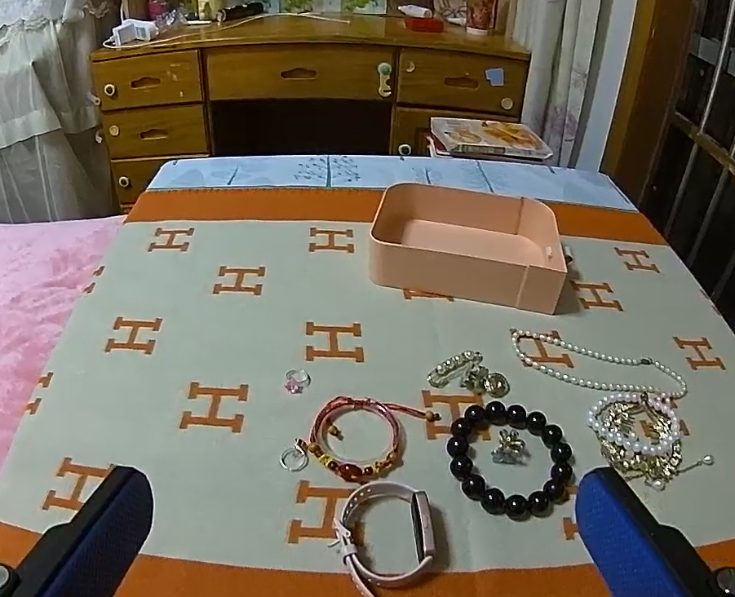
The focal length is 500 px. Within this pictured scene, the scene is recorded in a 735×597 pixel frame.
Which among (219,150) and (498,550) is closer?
(498,550)

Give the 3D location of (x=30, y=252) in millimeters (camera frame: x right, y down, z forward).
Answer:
(-568, -87, 709)

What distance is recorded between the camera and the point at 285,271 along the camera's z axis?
18.65 inches

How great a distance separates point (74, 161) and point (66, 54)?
33.2 centimetres

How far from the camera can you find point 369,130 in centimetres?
151.2

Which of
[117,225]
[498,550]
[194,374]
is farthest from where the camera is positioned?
[117,225]

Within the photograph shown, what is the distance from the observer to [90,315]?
0.42 m

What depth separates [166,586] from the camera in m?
0.24

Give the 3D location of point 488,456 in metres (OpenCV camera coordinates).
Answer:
(0.083, 0.107, 0.324)

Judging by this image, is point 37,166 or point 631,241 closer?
point 631,241

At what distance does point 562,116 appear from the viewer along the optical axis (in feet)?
3.96

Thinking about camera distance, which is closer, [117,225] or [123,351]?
[123,351]

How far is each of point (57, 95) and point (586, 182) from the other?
1355 mm

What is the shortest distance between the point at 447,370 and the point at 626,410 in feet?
0.48

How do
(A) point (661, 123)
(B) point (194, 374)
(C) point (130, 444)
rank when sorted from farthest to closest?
1. (A) point (661, 123)
2. (B) point (194, 374)
3. (C) point (130, 444)

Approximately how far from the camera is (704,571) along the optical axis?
0.207 ft

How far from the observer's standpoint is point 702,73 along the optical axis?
801 millimetres

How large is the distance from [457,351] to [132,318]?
0.28m

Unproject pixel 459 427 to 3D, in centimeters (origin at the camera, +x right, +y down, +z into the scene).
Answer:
(6.3, 8.7, 32.8)

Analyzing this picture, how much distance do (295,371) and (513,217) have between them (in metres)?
0.30

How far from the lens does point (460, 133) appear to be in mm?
1054

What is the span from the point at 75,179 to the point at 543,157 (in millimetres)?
1285

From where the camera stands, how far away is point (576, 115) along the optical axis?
1.19m
